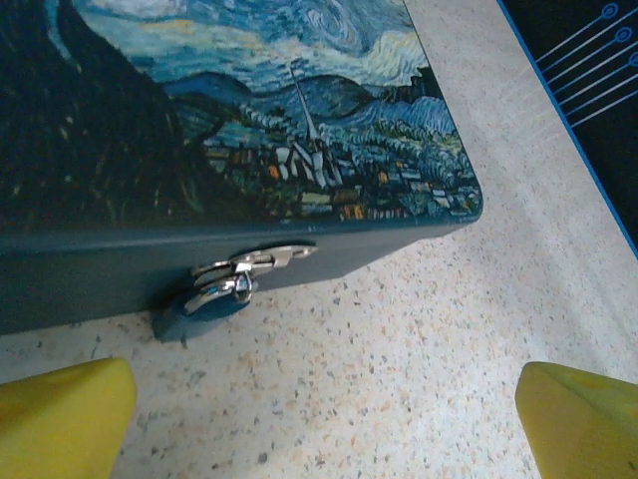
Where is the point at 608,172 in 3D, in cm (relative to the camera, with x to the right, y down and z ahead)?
(40.6, -9.4, 53.8)

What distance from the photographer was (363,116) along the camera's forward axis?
0.367 feet

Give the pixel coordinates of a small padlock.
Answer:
(211,299)

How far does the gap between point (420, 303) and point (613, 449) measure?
14.8 centimetres

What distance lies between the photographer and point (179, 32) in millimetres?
83

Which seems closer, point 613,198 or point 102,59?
point 102,59

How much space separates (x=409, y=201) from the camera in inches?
4.34

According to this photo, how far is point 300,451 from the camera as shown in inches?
5.63

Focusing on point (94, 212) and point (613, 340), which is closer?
point (94, 212)

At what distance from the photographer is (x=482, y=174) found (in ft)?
1.034

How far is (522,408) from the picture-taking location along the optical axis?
9.1 cm

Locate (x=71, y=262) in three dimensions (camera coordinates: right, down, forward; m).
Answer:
(-0.041, 0.004, 0.064)

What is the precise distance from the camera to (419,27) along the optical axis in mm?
348

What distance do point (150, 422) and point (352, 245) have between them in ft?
0.271

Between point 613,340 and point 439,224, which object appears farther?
point 613,340

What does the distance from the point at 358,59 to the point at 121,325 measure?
0.372 ft

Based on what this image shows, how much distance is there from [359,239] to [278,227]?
3.0 centimetres

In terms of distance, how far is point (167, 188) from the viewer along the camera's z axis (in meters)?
0.070
